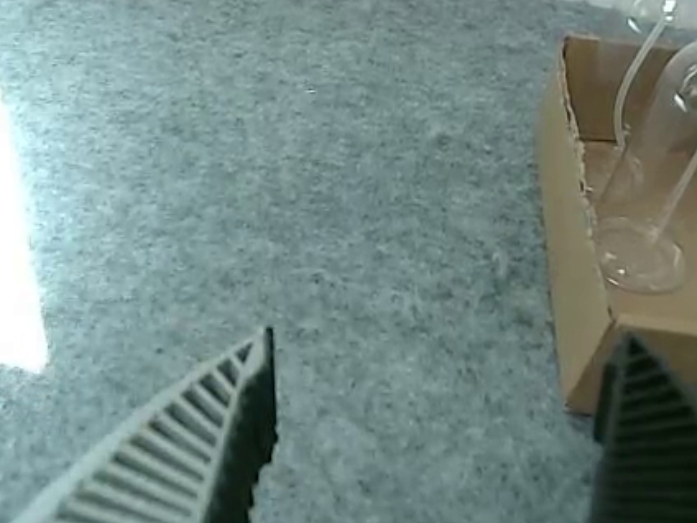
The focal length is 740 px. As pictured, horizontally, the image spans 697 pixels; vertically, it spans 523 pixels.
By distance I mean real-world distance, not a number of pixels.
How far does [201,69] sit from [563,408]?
0.776ft

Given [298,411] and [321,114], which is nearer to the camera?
[298,411]

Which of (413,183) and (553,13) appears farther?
(553,13)

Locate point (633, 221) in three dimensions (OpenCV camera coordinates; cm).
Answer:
(12.0, -1.7, 31.2)

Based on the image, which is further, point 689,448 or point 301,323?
point 301,323

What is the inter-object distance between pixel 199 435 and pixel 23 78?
310 mm

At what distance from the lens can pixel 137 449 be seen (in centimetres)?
9.6

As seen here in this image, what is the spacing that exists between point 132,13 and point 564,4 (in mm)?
253

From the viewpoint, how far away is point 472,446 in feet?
0.798

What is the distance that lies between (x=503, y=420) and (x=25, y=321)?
0.553 ft

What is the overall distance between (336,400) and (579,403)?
81mm

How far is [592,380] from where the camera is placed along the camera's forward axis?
9.34 inches

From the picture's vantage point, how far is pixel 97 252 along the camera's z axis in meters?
0.286

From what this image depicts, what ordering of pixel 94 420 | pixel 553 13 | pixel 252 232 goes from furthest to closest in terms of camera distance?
pixel 553 13, pixel 252 232, pixel 94 420

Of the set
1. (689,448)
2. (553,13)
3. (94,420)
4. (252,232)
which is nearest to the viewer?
(689,448)

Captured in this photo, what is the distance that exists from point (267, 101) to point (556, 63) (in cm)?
13.6

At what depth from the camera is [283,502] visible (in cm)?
22.7

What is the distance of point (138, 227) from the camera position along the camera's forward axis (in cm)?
29.6

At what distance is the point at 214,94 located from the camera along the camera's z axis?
0.357 meters

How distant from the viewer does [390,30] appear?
0.405 m

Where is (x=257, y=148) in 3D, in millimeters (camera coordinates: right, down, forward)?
(-41, -51, 332)

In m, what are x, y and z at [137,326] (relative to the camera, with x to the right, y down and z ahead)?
(-0.075, 0.023, 0.265)

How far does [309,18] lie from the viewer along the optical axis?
0.408 meters
